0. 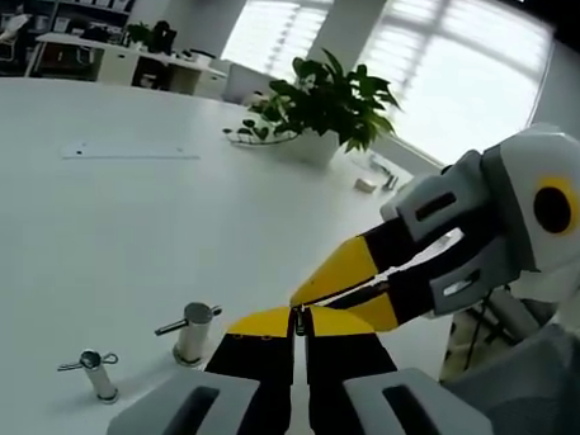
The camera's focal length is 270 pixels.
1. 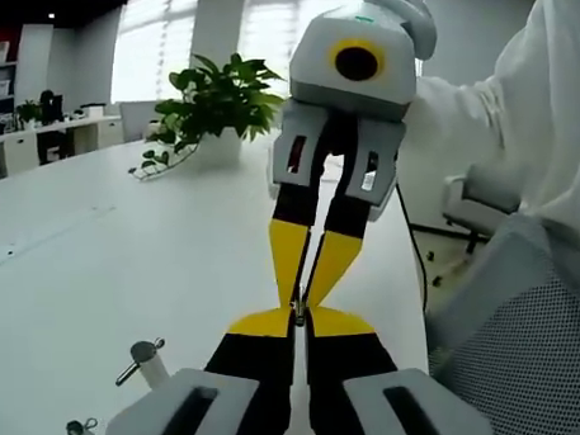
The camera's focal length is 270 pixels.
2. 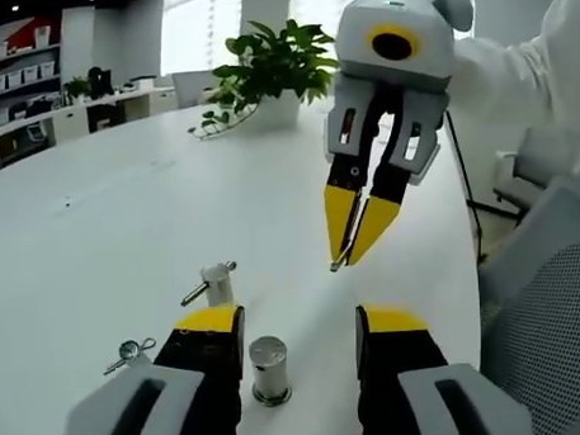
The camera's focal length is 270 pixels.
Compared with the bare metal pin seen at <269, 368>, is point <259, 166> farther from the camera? Yes.
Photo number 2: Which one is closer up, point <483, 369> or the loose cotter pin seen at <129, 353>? The loose cotter pin seen at <129, 353>.
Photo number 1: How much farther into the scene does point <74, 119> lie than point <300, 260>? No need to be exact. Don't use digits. Two hundred twenty-six centimetres.
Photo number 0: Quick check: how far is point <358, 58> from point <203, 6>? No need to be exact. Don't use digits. Three hundred seventy-six centimetres.
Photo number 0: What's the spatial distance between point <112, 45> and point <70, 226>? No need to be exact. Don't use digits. Two hundred eighty-two centimetres.
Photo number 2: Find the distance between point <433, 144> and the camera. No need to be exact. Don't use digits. Fifteen centimetres.
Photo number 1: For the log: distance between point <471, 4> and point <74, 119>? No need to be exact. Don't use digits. Four hundred fifty-four centimetres.
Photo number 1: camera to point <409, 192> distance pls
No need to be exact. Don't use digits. Two hundred twenty-one centimetres.
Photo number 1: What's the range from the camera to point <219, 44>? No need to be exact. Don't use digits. Two hundred thirty centimetres.
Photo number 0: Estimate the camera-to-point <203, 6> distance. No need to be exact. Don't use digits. Three hundred eighty-two centimetres.
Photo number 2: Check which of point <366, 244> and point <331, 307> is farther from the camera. Point <331, 307>.
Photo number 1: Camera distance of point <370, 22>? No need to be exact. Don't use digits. Ten centimetres.
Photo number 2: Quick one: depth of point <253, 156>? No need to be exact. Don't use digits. Fifty-seven centimetres.
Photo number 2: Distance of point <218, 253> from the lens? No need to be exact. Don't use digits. Twenty-nine centimetres.
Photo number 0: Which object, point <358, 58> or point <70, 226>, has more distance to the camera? Point <358, 58>.
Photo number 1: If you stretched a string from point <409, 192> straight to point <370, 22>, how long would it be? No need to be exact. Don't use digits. Two hundred thirty-four centimetres.
